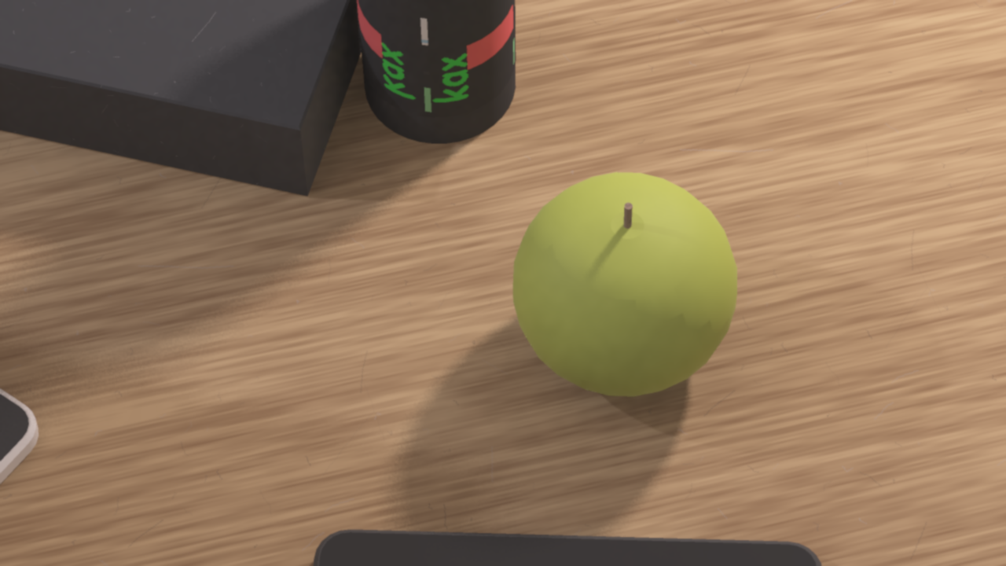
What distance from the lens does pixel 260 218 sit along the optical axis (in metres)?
0.972

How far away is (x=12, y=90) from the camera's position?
38.22 inches

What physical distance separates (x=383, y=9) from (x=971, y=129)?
0.677 ft

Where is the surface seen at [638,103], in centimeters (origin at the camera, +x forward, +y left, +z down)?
(99.7, -4.6, -6.1)

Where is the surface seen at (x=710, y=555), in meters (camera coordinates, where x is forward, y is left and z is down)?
(0.891, -0.063, 0.083)

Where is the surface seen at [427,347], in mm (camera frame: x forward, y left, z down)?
(944, 24, 21)

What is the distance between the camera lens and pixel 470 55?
0.953m

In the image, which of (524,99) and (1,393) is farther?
(524,99)

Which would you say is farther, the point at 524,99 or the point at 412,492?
the point at 524,99

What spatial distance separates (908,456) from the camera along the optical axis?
0.920 m

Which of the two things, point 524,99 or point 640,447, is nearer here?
point 640,447

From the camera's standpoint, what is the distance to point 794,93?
3.279 ft

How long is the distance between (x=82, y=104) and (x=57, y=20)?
30 mm

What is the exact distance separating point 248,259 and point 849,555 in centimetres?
22.0

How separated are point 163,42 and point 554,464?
0.630ft

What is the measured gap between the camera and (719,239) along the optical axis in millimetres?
902

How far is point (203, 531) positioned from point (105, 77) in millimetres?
157

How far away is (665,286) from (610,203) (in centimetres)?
3.2

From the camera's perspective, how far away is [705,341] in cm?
89.9

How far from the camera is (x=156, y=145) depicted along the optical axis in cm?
97.5

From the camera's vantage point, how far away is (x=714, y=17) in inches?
40.07
